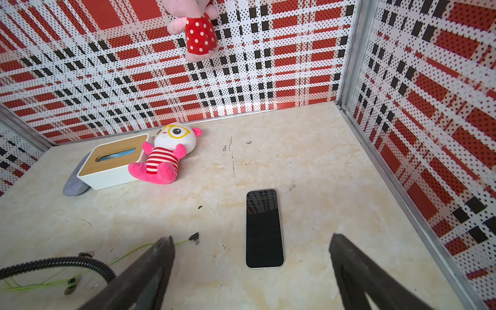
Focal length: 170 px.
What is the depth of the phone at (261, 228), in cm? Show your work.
True size ≈ 7.0 cm
Opposite edges: (246, 229), (280, 227)
Apparent size = √((280 - 246)² + (229 - 227)²) = 34 px
Depth = focal length × true size / apparent size = 170 × 7.0 / 34 = 35.0 cm
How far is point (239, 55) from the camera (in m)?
0.55
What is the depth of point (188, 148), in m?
0.50
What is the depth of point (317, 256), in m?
0.32
